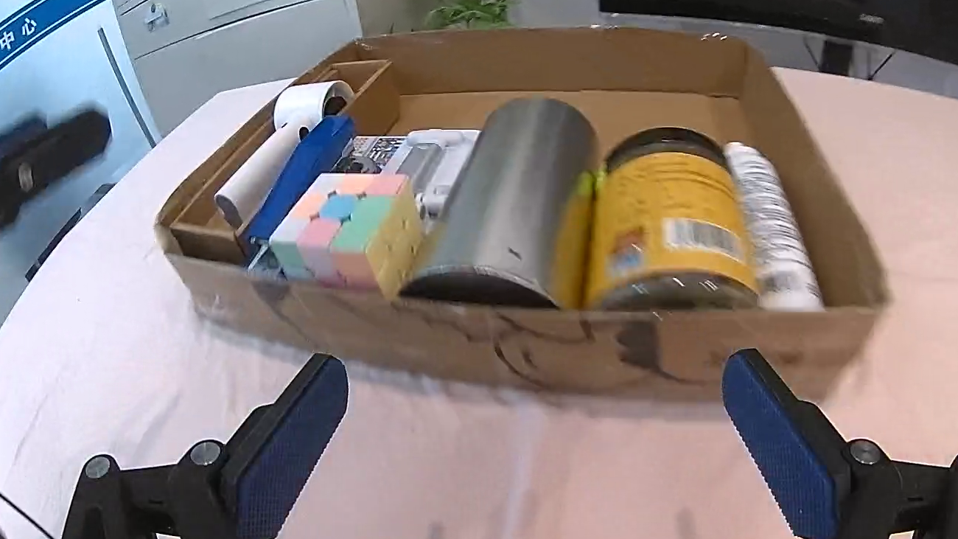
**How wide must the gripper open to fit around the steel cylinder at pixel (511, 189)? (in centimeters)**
About 7.9 cm

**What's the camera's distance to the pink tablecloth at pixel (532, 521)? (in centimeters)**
About 17.9 cm

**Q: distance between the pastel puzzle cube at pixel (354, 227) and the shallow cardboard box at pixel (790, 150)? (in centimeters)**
About 29.5 cm

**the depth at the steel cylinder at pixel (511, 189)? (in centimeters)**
About 22.7 cm

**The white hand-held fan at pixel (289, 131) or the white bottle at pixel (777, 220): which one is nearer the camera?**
The white bottle

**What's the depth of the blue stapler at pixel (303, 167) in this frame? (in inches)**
About 10.8 in

